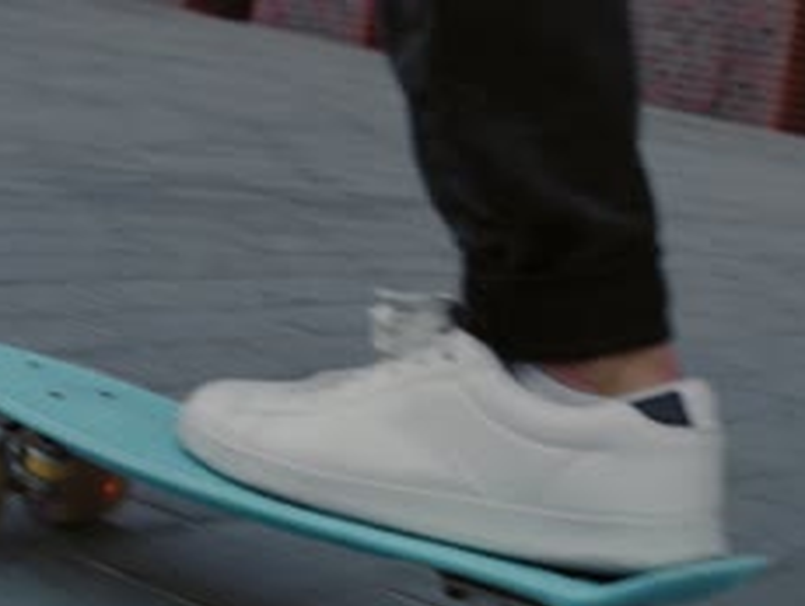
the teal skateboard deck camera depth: 1.56 m
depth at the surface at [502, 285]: 1.48 m
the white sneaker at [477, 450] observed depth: 1.47 m
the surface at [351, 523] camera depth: 1.50 m
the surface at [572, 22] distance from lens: 1.43 m
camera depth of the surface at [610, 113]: 1.45 m
